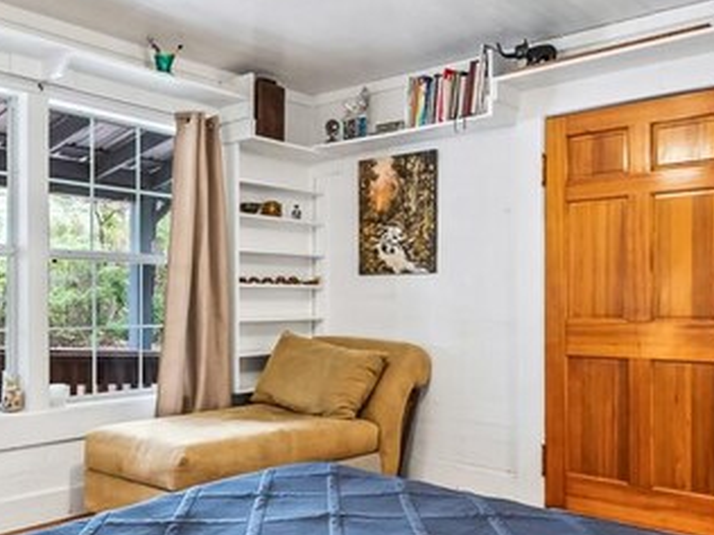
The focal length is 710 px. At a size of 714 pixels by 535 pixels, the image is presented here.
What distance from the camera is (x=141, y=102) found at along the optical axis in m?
4.12

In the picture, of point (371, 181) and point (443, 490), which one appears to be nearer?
point (443, 490)

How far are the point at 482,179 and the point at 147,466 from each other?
2338 mm

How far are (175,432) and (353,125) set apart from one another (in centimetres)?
226

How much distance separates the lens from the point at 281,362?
423cm

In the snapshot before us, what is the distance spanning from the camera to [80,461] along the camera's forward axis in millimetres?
3780

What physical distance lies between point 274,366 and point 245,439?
98 centimetres

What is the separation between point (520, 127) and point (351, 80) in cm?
129

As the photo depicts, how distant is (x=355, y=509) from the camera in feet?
5.82

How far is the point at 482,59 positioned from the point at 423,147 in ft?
2.26

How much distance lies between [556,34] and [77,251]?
283cm

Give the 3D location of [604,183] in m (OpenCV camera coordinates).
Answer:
(1.27, -0.43, 3.58)

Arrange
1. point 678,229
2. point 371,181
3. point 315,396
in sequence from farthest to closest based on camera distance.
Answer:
point 371,181
point 315,396
point 678,229

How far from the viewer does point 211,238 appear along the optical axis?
425 cm

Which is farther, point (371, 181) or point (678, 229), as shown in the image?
point (371, 181)

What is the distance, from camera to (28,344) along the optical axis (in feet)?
11.9

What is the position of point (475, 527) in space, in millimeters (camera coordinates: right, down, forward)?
(276, 601, 1615)

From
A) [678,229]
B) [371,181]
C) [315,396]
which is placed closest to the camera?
[678,229]

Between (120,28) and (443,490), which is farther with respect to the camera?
(120,28)

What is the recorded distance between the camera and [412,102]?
4226 millimetres

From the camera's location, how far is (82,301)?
13.1ft

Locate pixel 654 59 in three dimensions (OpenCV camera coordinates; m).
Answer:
(1.43, -1.00, 3.36)

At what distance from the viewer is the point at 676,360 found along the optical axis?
10.8ft
